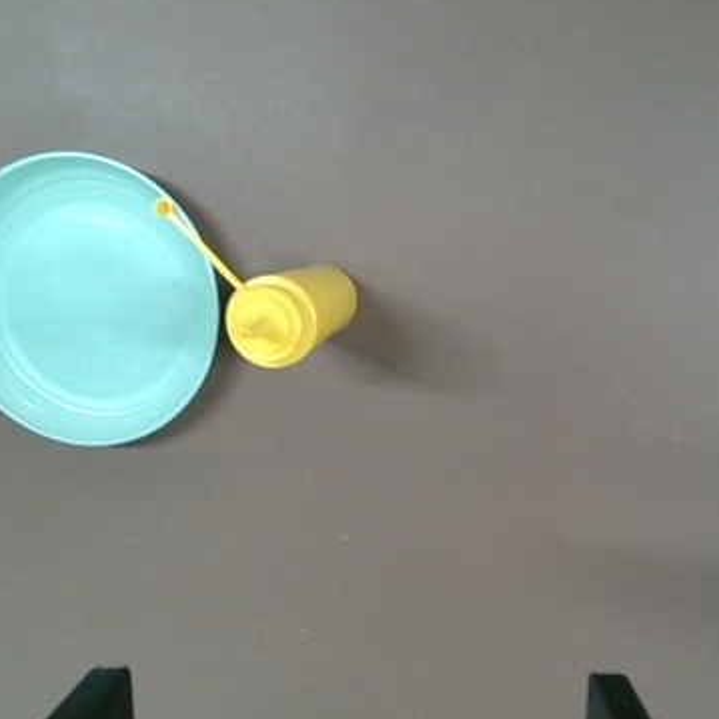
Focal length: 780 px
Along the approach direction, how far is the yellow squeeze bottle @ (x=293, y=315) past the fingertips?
~24.3 cm
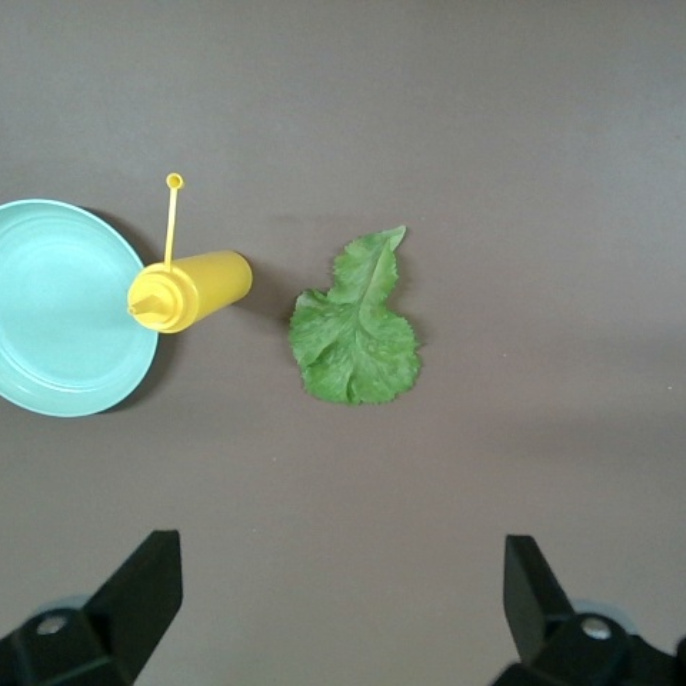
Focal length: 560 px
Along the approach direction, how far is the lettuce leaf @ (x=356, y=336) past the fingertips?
~34.6 cm
